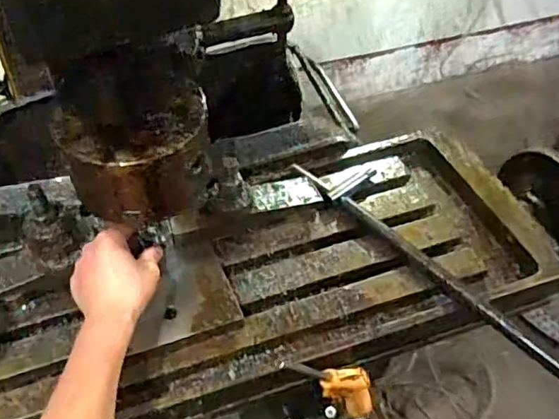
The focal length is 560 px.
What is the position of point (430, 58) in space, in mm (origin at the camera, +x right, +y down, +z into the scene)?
(552, -559, 2193)

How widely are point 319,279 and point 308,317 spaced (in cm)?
4.6

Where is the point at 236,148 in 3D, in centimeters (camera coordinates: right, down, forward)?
(-5.3, -7.3, 67.4)

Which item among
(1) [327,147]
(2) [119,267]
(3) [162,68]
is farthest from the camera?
(1) [327,147]

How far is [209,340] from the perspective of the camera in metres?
0.53

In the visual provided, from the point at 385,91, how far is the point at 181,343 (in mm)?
1817

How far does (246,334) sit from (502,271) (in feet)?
0.96

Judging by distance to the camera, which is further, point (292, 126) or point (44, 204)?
point (292, 126)

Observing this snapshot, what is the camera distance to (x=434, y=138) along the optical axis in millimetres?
740

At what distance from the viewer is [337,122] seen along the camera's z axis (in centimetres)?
74.9

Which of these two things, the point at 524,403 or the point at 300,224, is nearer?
the point at 300,224

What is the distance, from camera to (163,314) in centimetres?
53.1

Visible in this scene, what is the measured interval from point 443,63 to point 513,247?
1.73 metres

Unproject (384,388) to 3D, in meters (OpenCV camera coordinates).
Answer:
(0.251, 0.437, 1.422)

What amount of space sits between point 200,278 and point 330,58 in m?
1.60

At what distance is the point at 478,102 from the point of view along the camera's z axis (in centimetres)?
219.9

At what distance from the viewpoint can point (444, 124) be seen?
2.14 metres

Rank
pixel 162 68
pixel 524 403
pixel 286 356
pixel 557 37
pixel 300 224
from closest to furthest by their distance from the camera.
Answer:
pixel 162 68
pixel 286 356
pixel 300 224
pixel 524 403
pixel 557 37

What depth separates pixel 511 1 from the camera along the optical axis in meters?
2.08

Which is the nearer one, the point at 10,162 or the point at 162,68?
the point at 162,68

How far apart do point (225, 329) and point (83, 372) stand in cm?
16.2

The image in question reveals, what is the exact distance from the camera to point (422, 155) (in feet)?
2.45

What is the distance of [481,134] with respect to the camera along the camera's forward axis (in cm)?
229.5
